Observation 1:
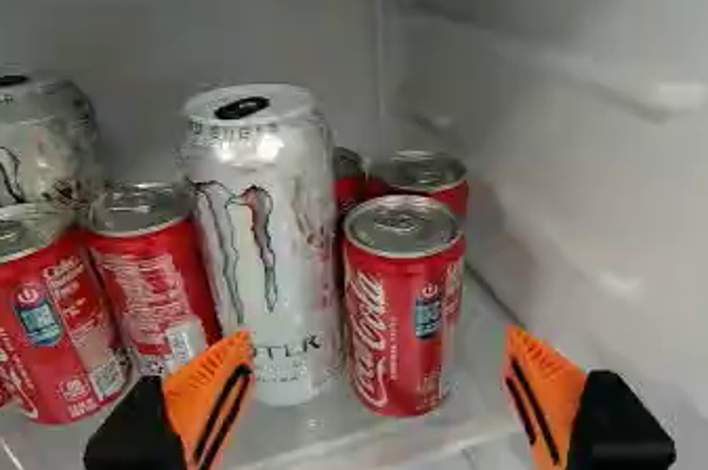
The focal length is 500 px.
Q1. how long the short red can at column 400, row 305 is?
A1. around 0.113 metres

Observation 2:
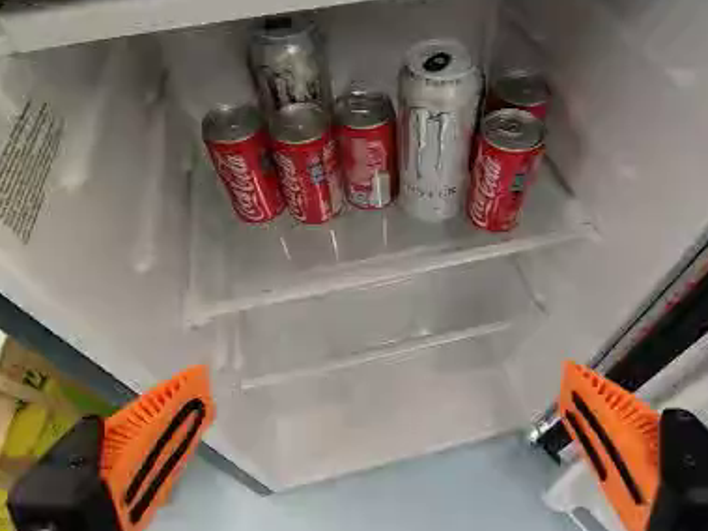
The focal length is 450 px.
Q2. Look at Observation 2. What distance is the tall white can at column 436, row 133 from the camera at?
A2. around 0.358 metres

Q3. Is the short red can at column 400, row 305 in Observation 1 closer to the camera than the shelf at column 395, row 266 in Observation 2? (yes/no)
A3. yes

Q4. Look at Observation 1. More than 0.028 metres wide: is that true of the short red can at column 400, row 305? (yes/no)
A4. yes

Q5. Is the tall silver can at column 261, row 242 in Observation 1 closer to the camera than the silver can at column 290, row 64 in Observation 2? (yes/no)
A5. yes

